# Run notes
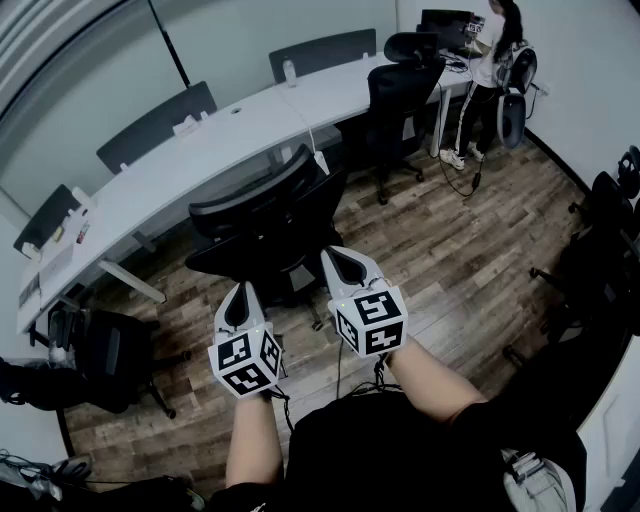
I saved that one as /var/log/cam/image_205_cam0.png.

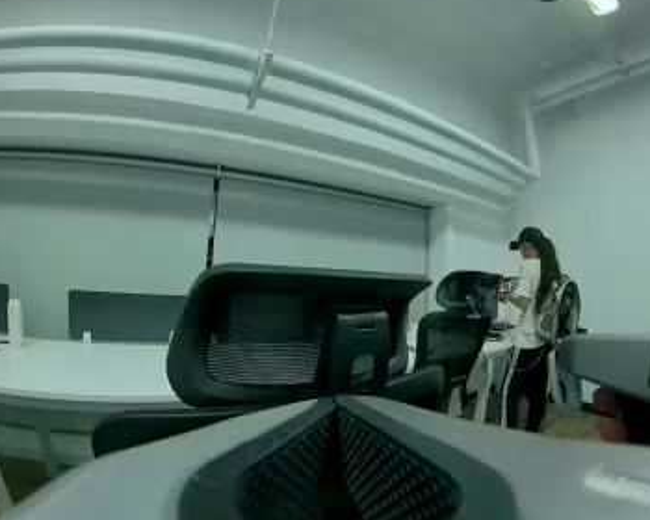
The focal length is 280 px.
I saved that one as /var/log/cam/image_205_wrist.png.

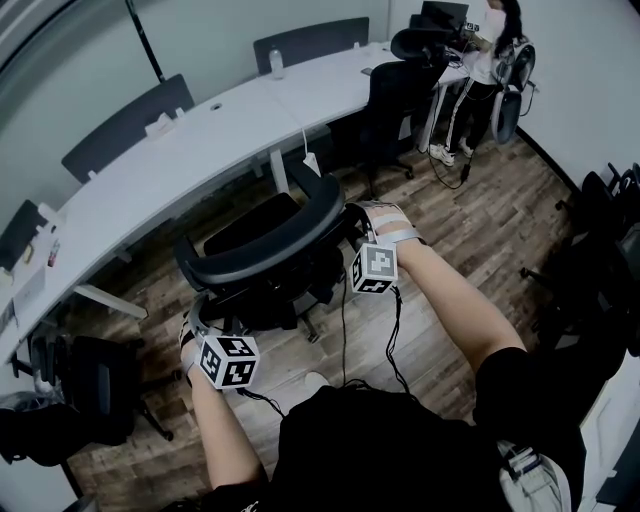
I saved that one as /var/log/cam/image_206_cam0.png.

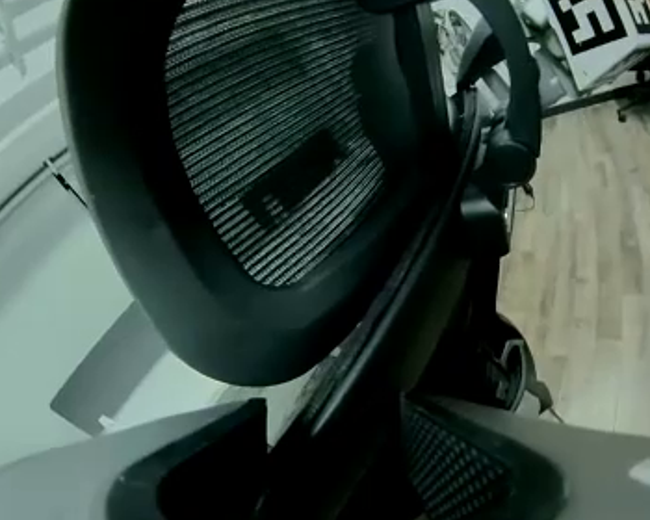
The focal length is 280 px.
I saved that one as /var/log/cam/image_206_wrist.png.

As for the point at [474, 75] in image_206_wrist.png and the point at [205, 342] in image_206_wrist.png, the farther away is the point at [474, 75] in image_206_wrist.png.
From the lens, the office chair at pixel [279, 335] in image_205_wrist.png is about 10.5 inches away.
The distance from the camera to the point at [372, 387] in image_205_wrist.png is 10.1 inches.
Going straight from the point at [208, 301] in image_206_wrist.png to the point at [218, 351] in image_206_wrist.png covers 0.7 inches.
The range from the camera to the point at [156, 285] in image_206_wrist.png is 2.9 inches.
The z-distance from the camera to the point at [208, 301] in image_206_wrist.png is 3.1 inches.
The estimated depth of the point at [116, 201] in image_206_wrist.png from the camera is 2.4 inches.
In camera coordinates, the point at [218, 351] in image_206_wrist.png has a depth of 3.3 inches.
